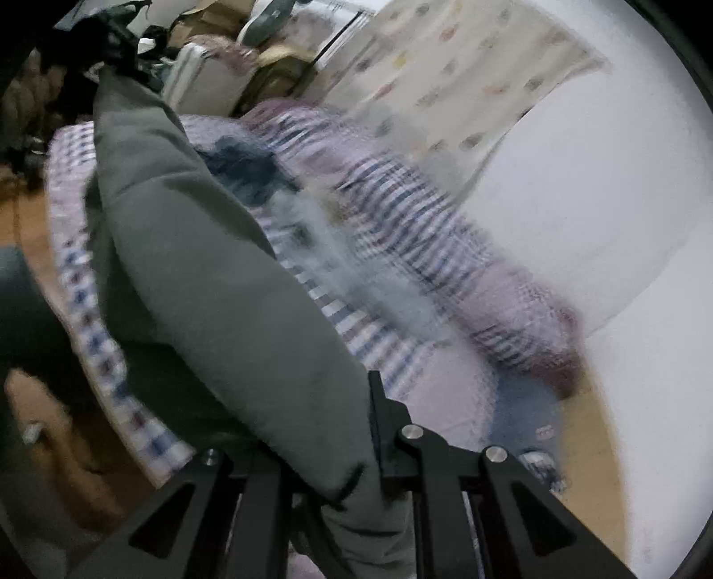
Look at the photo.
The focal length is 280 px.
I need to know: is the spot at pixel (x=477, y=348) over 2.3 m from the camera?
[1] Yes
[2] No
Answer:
2
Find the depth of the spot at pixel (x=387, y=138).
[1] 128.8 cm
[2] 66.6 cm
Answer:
1
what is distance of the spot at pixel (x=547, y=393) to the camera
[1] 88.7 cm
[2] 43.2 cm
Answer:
1
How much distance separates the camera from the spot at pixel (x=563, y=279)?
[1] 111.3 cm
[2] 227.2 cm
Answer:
1
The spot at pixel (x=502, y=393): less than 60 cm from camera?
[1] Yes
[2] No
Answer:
2
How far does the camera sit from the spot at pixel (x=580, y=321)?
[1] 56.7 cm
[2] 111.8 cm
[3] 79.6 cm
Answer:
2
